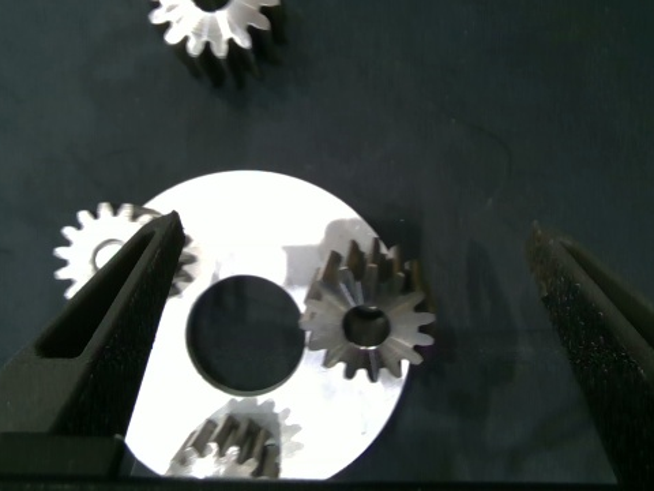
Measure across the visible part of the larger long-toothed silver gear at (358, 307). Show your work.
Physical size ≈ 4.5 cm
Opposite edges: (328, 257), (399, 376)
Size in pixels = √((399 - 328)² + (376 - 257)²) = 139 px
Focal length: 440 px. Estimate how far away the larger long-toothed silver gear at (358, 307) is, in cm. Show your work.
Distance = focal length · physical size / size in pixels = 440 · 4.5 / 139 = 14.2 cm
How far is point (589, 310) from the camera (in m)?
0.09
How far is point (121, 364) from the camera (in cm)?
8.6
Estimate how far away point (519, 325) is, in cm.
19.0
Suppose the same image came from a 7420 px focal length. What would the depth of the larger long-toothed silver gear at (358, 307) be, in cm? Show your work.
Distance = focal length · physical size / size in pixels = 7420 · 4.5 / 139 = 240.2 cm
